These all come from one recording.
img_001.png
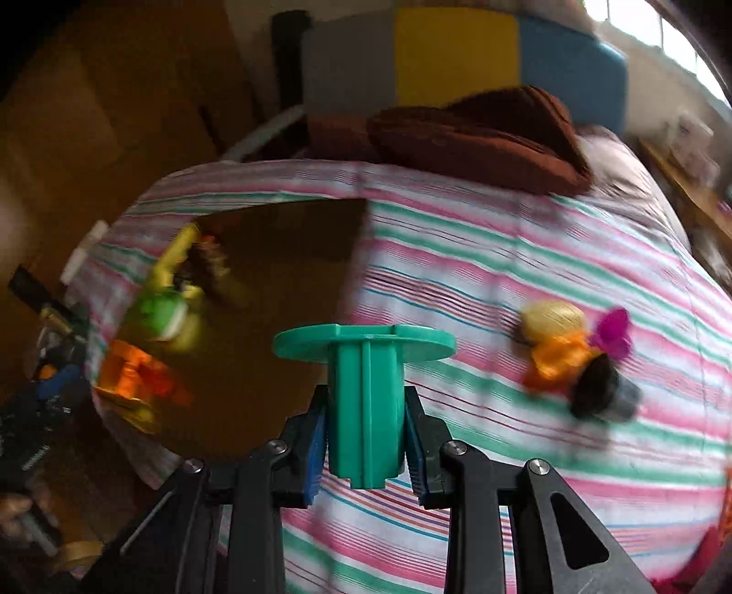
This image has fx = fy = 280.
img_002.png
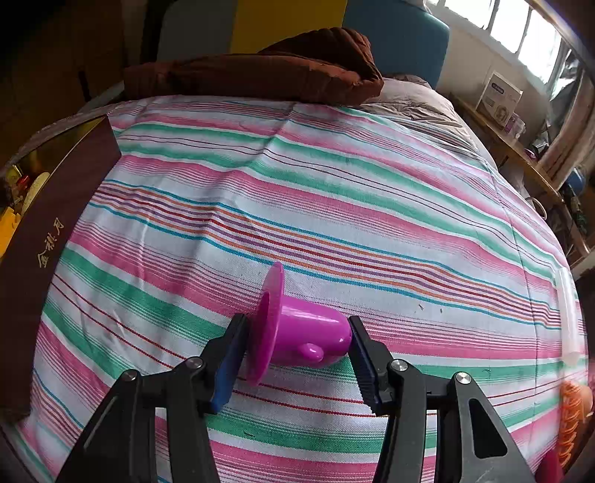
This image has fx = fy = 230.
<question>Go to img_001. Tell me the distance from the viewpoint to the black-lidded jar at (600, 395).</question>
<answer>Looks like 15.9 cm.</answer>
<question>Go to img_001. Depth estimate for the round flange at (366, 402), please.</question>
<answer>It's roughly 9.2 cm from the lens.</answer>
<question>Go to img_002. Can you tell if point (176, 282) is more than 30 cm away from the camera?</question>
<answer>no</answer>
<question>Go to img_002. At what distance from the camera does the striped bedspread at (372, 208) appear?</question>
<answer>17.5 cm.</answer>
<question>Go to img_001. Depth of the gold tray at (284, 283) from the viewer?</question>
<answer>About 29.8 cm.</answer>
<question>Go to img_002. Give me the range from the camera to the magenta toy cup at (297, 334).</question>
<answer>Depth: 8.7 cm.</answer>
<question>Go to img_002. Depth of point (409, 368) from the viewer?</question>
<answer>Close to 7.2 cm.</answer>
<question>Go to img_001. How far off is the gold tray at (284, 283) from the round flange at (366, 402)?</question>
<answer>Roughly 23.4 cm in a straight line.</answer>
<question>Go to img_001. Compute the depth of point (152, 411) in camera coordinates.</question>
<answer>About 23.8 cm from the camera.</answer>
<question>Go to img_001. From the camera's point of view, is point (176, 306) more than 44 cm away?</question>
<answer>no</answer>
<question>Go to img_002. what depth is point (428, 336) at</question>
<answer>12.6 cm.</answer>
